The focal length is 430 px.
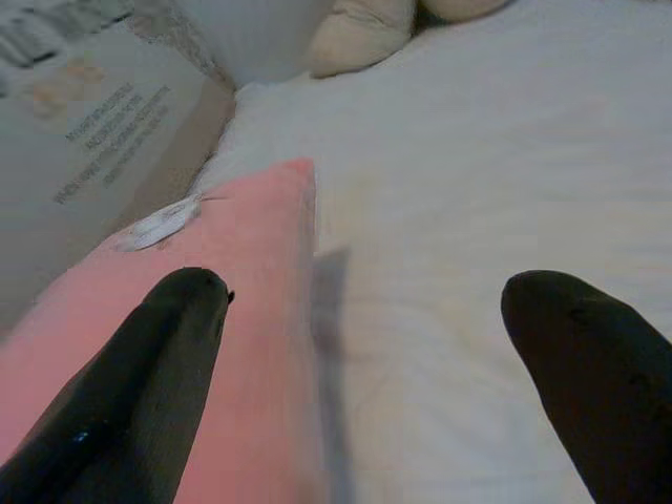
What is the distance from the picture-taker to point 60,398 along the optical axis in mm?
62

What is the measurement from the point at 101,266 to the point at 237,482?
0.195 metres

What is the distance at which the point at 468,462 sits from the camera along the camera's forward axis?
0.243 metres

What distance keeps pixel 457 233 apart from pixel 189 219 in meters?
0.239

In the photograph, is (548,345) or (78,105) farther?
(78,105)

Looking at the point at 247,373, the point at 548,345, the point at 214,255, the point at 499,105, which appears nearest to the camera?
the point at 548,345

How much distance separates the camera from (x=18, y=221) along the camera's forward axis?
17.41 inches

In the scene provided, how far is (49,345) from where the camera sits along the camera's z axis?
9.85 inches

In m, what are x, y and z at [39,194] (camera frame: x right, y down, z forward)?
(-0.326, -0.062, 0.476)

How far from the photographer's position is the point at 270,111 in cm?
90.6

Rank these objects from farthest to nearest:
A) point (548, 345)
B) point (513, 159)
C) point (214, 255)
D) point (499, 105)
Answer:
point (499, 105) → point (513, 159) → point (214, 255) → point (548, 345)

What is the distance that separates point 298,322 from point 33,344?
6.21 inches

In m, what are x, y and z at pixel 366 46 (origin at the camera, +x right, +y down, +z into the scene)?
(0.070, -0.426, 0.894)

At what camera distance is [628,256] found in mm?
317

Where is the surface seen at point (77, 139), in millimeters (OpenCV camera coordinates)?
(-335, -145, 560)

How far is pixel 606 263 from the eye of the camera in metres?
0.320

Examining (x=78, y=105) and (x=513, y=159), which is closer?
(x=513, y=159)

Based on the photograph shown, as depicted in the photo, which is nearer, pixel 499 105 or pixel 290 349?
pixel 290 349

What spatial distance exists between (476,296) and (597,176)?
182 millimetres

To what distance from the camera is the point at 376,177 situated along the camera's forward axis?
0.535 meters

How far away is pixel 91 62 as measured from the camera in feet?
2.177

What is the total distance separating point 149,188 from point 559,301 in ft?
2.122

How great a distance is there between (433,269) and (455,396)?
0.127 meters
